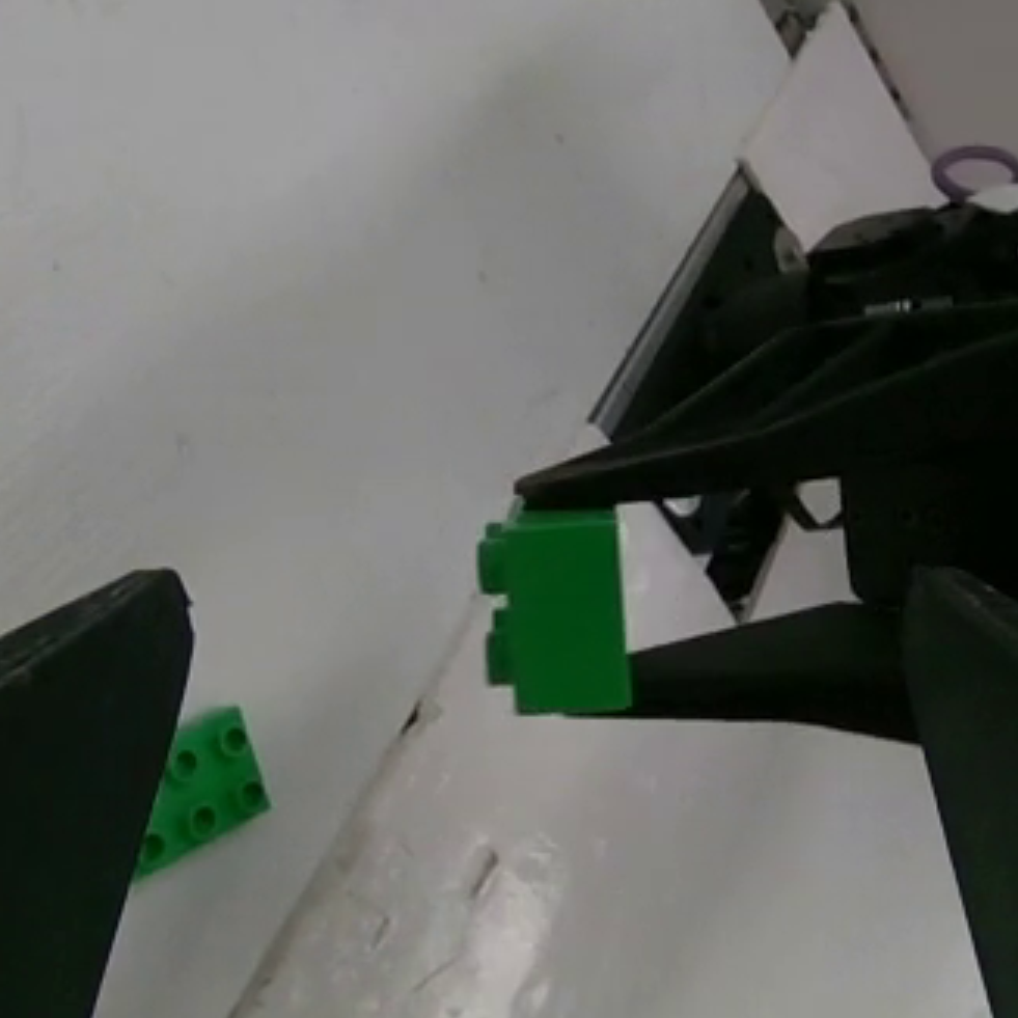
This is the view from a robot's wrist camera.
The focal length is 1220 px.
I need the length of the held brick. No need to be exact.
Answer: 33 millimeters.
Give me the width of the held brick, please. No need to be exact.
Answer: 21 millimeters.
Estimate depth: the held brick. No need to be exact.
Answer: 197 millimeters.
